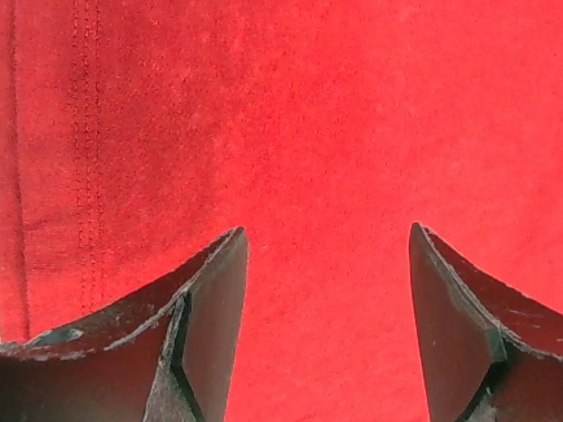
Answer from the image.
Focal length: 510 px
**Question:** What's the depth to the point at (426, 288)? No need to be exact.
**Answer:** ~12 cm

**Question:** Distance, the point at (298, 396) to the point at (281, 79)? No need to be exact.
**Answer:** ~15 cm

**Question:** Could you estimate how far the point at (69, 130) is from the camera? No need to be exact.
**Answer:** ~18 cm

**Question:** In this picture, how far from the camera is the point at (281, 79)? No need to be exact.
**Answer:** ~20 cm

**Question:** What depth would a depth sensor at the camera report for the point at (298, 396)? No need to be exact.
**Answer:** ~25 cm

